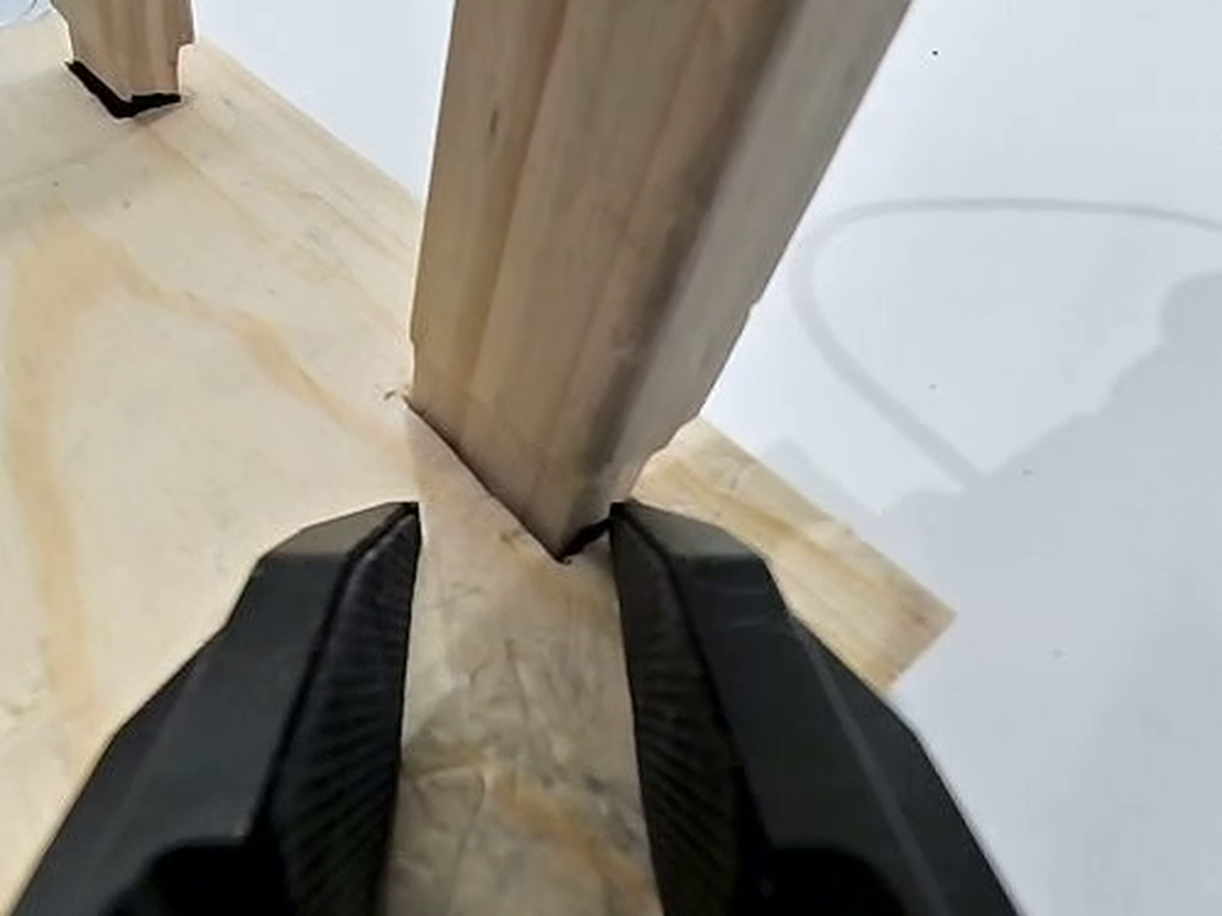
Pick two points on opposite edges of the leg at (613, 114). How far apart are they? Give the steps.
Physical size ≈ 4.2 cm
Endpoints: (453, 34), (801, 208)
Size in pixels = √((801 − 453)² + (208 − 34)²) = 389 px
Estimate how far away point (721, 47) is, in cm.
6.1
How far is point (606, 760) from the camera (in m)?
0.090
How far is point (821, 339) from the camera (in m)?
0.163
